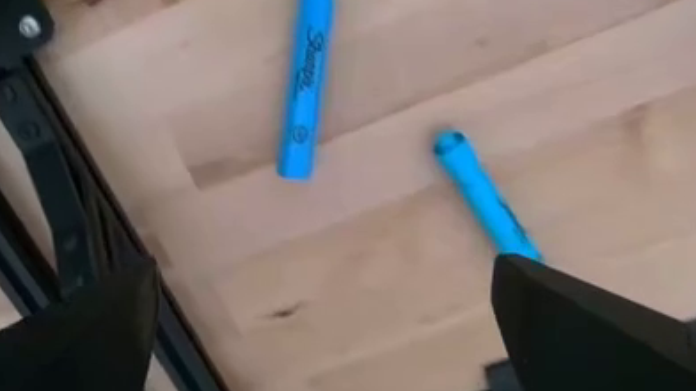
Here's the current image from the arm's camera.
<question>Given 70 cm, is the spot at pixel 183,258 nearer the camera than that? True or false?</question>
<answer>True</answer>
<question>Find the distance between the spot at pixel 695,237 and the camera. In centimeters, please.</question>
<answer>35.7 cm</answer>
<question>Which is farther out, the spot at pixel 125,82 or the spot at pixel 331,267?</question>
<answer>The spot at pixel 331,267</answer>
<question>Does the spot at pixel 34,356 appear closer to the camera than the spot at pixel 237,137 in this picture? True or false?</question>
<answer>True</answer>
